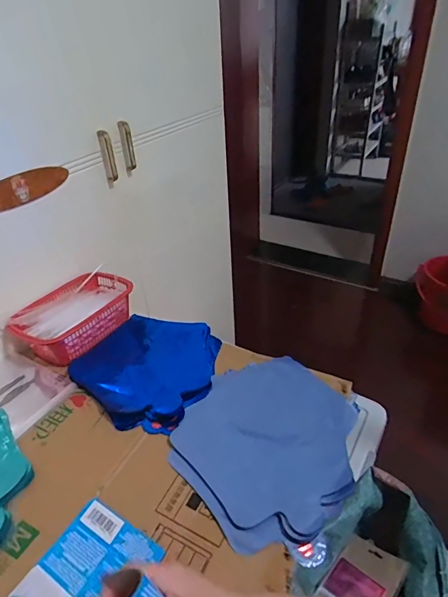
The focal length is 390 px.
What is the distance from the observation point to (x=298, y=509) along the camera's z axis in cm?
47.3

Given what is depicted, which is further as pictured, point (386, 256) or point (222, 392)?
point (386, 256)

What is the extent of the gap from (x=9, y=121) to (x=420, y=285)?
2.17 meters

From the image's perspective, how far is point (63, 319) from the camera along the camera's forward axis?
736 millimetres

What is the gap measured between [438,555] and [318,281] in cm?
206.7

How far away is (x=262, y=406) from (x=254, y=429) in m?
0.04

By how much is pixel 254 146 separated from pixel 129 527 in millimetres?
2269

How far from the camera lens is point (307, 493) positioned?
0.49m

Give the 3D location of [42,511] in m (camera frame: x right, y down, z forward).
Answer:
(-0.229, 0.268, 0.489)

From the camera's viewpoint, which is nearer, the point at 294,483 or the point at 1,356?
the point at 294,483

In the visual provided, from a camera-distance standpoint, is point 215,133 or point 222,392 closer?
point 222,392

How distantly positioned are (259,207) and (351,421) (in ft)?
8.12

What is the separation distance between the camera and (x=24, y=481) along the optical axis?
0.51 m

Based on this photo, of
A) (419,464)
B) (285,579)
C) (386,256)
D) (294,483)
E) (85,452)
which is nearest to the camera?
(285,579)

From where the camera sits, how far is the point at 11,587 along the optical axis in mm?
423

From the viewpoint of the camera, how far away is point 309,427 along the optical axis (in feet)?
1.88

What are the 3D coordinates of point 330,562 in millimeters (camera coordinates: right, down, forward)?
(201, 500, 734)

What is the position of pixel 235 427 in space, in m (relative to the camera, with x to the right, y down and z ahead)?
(0.018, 0.198, 0.594)

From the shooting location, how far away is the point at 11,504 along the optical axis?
48.8 centimetres

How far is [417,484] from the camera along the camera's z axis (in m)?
1.40

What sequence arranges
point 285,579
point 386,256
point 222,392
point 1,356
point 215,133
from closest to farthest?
point 285,579, point 222,392, point 1,356, point 215,133, point 386,256

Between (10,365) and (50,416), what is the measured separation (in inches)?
7.58

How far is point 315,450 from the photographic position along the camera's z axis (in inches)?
21.15
